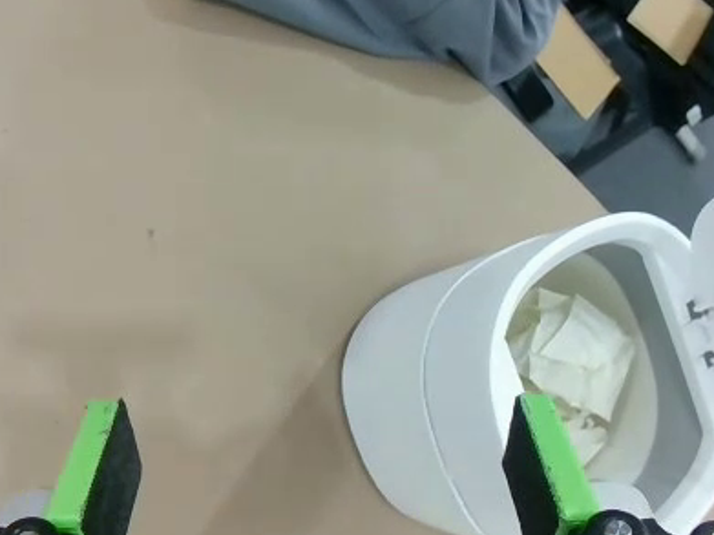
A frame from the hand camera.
the spot at (227, 280) camera distance ... 31.7 cm
the spot at (238, 512) depth (from camera) ... 29.8 cm
the spot at (203, 72) or the spot at (123, 446) in front ... The spot at (123, 446)
straight-line distance the spot at (203, 72) to the spot at (123, 446) ... 24.7 cm
